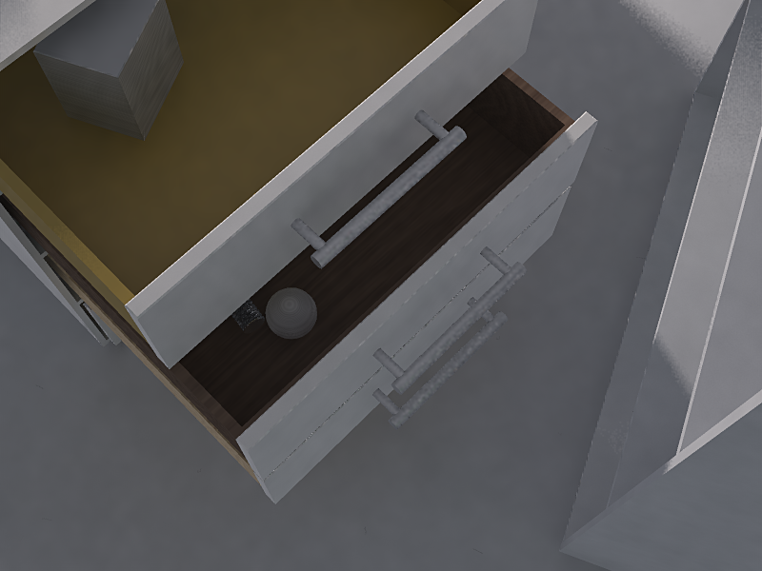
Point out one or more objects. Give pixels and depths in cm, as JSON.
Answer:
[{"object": "ball", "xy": [290, 313], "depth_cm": 75.5}]

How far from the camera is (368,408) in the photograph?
86.1 centimetres

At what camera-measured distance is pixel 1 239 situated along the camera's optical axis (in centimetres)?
106.6

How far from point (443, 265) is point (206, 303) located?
0.17m

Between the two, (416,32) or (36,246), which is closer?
(416,32)

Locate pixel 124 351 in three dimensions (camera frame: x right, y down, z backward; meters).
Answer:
(-0.261, 0.067, -1.021)

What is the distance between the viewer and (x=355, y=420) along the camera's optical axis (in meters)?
0.85

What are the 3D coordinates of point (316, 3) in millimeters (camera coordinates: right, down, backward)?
(-50, -219, -776)

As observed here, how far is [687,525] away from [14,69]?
590mm

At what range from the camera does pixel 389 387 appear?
86.6 cm

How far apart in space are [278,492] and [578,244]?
43.9 centimetres

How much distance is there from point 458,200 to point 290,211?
0.771 ft

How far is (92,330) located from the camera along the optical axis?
3.212 feet

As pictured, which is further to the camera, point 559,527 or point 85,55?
point 559,527

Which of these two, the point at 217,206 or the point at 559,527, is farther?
the point at 559,527

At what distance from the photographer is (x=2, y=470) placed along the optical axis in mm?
975

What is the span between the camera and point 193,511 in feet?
3.15

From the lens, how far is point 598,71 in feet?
3.77
